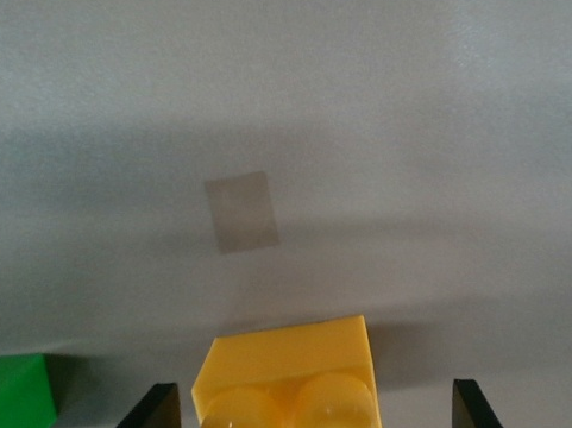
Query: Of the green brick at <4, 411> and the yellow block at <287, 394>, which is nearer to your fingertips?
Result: The yellow block
